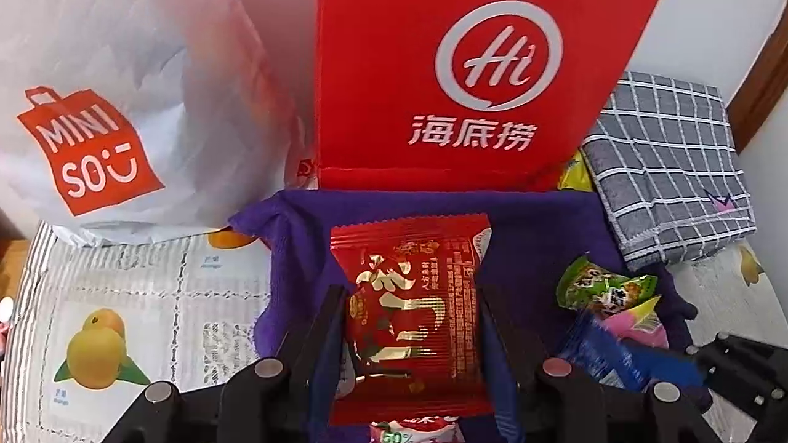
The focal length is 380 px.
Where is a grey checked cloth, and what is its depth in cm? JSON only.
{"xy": [658, 148], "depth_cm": 37.6}
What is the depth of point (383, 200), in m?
0.29
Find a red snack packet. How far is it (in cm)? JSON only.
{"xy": [412, 309], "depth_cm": 10.4}
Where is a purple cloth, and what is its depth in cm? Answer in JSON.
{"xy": [542, 232], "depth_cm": 33.3}
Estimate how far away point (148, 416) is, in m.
0.06
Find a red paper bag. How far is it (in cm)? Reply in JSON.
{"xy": [487, 3], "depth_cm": 19.1}
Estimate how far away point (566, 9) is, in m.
0.20
